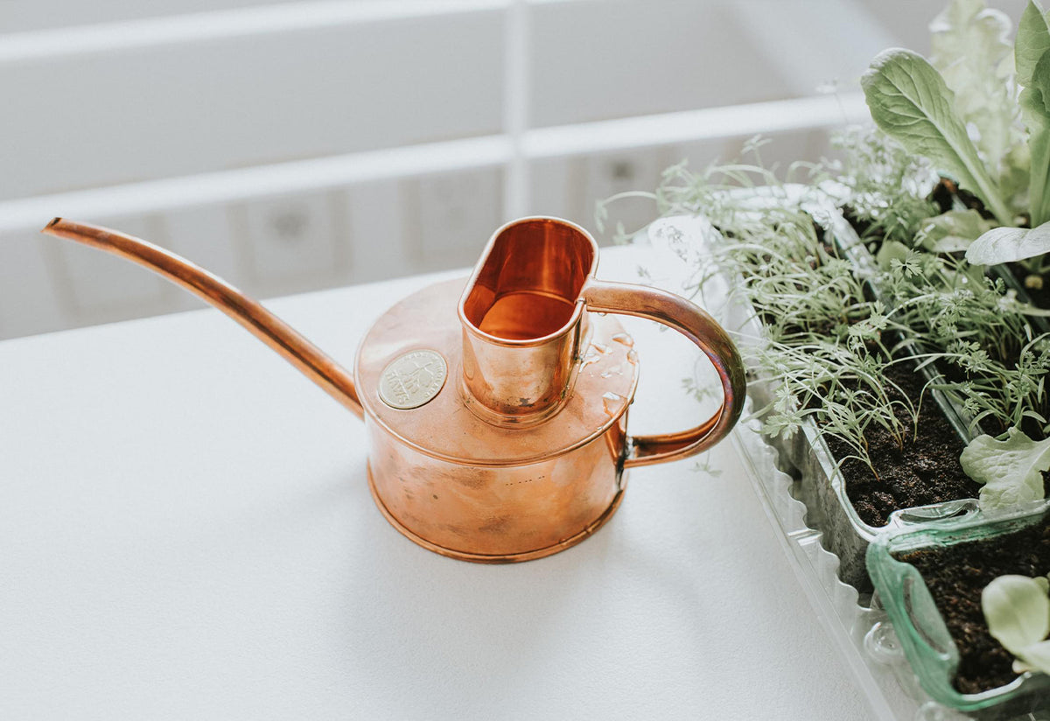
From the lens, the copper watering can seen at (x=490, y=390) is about 56 cm away.
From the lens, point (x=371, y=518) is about 63 cm away.
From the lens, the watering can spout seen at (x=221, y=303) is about 59 cm away.
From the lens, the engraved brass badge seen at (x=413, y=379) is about 58 cm away.
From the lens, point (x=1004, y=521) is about 55 cm away.
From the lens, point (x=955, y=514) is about 56 cm away.
